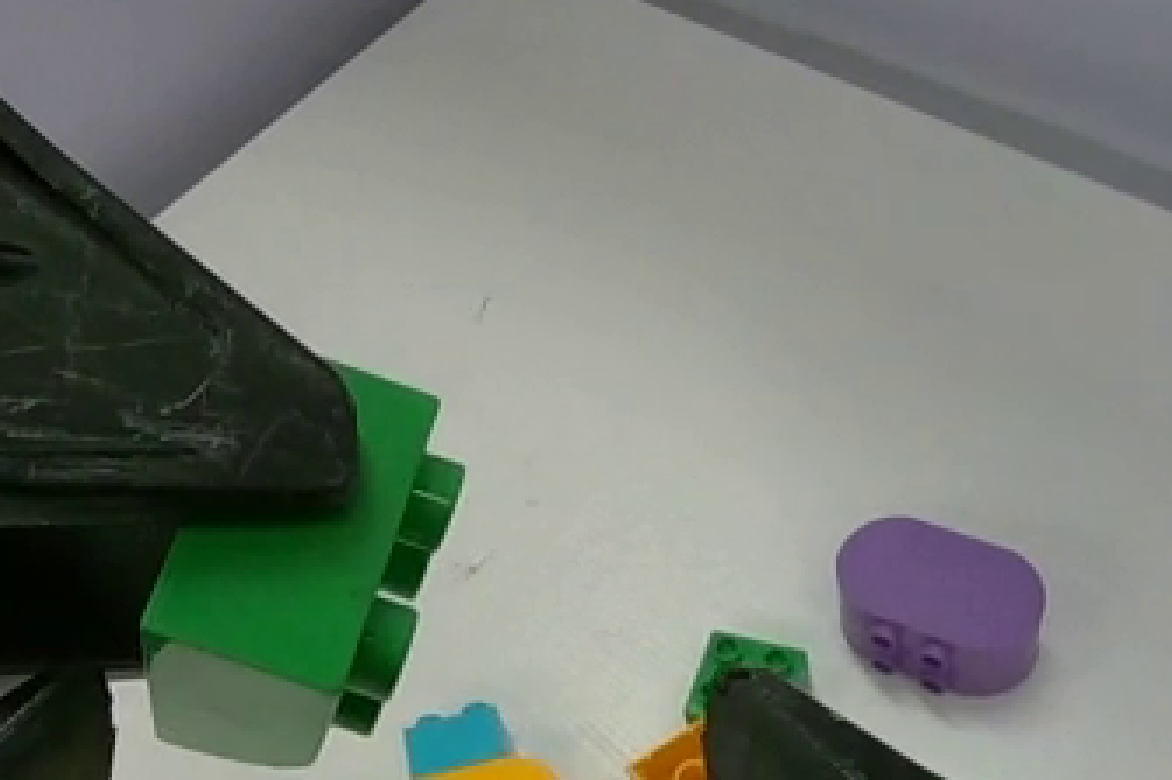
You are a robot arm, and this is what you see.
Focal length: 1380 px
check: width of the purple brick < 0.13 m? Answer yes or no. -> yes
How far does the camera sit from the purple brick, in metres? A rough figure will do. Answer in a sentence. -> The depth is 0.42 m.
